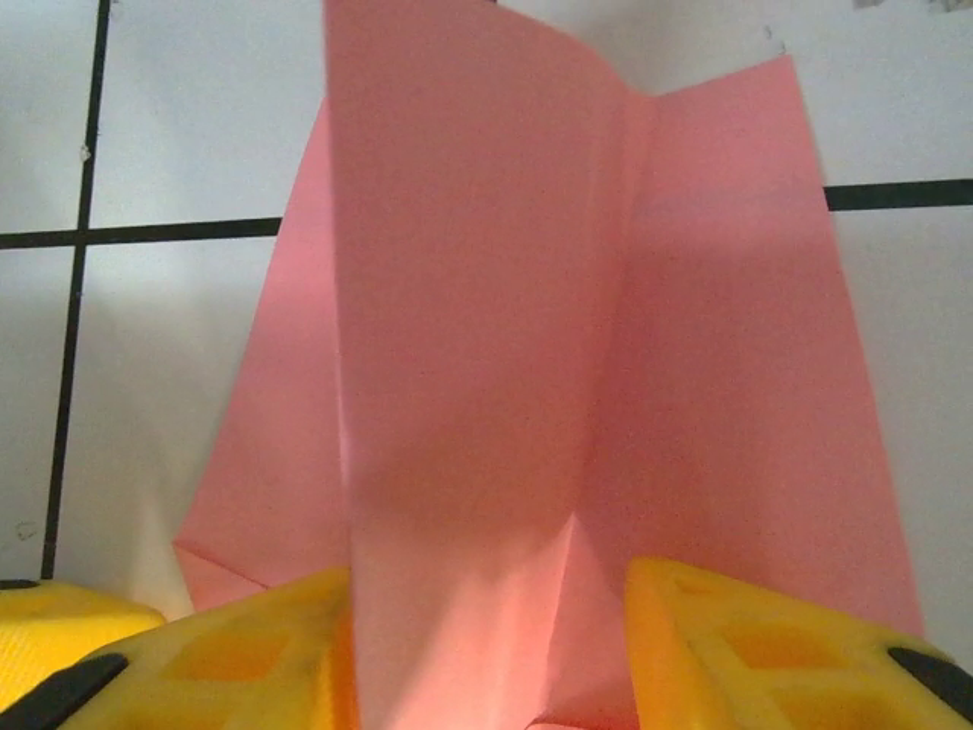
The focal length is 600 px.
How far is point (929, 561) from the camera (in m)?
0.085
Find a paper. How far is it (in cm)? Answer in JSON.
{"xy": [572, 282], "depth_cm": 9.6}
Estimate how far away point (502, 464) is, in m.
0.091
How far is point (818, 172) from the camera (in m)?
0.093
